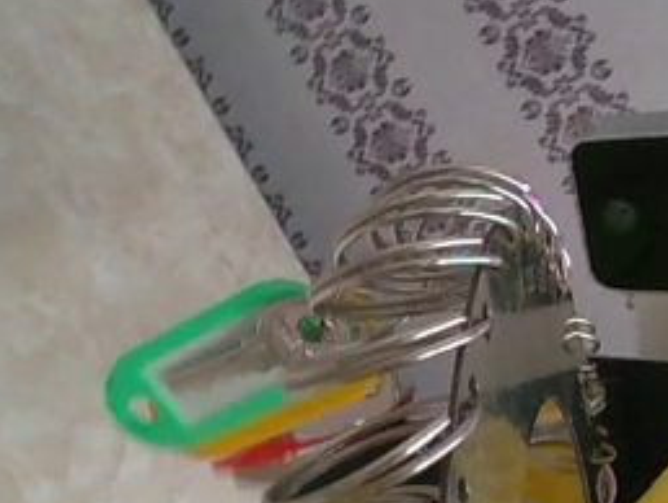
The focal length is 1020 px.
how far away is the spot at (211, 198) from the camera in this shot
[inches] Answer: 26.2 in
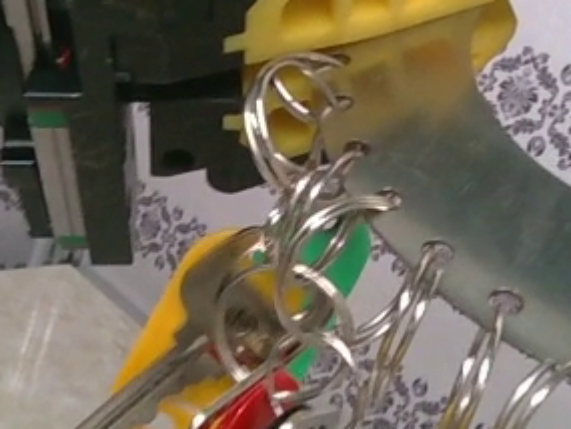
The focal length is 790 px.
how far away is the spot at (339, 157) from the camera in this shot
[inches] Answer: 4.5 in
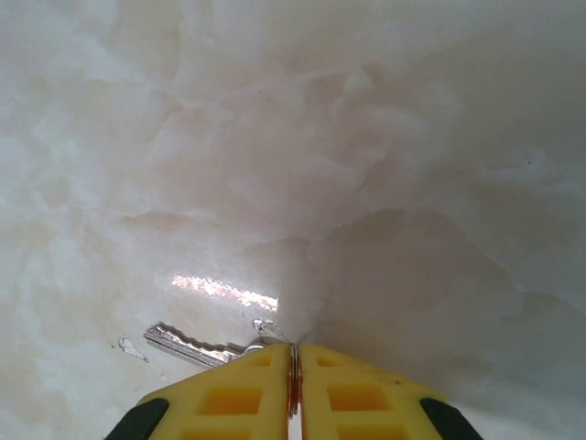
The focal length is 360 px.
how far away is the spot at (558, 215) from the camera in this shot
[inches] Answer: 3.0 in
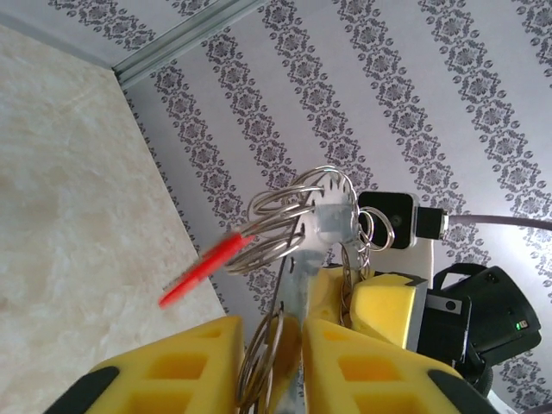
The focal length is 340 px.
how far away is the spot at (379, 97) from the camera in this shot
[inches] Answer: 25.6 in
